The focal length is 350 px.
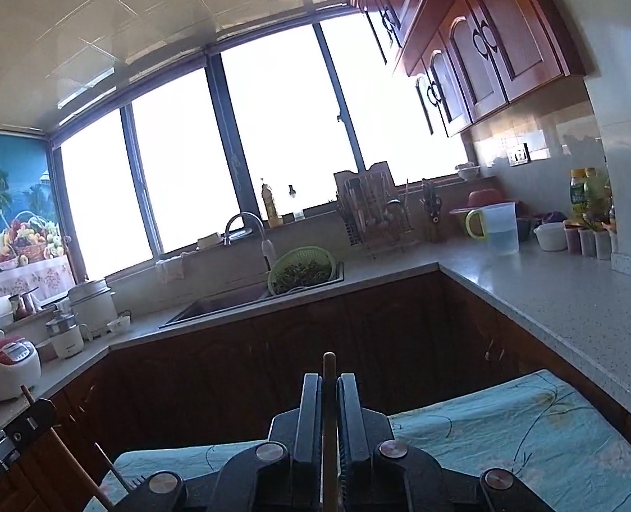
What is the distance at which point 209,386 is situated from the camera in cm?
120.5

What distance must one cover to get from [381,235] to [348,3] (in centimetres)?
137.2

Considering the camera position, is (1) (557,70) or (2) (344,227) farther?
(2) (344,227)

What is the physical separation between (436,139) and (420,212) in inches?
18.74

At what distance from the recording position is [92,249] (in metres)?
1.86

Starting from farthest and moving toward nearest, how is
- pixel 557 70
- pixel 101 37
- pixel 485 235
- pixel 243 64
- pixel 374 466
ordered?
pixel 243 64
pixel 101 37
pixel 485 235
pixel 557 70
pixel 374 466

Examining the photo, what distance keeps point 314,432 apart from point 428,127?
171.5 centimetres

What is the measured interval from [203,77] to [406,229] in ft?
4.58

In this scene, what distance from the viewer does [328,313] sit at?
3.743 feet

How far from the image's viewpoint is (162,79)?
5.580 ft

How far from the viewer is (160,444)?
1.26 meters

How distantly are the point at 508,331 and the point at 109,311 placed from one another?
5.578 ft

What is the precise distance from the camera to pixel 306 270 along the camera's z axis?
1.41 m

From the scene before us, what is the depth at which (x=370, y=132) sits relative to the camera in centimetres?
168.8

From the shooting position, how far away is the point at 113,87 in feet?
5.51

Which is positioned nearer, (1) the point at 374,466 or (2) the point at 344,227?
(1) the point at 374,466

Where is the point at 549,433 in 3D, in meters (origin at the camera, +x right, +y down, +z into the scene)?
(0.272, 0.197, 0.291)

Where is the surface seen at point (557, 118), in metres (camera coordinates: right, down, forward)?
(0.776, -0.476, 0.862)

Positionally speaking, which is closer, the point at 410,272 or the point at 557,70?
the point at 557,70

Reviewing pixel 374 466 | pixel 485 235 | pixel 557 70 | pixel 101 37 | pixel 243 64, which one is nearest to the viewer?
pixel 374 466

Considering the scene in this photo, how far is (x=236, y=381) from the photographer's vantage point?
1.19m

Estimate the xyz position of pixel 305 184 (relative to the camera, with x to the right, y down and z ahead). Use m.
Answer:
(-0.050, -0.365, 1.729)

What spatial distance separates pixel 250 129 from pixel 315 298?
105.7 cm
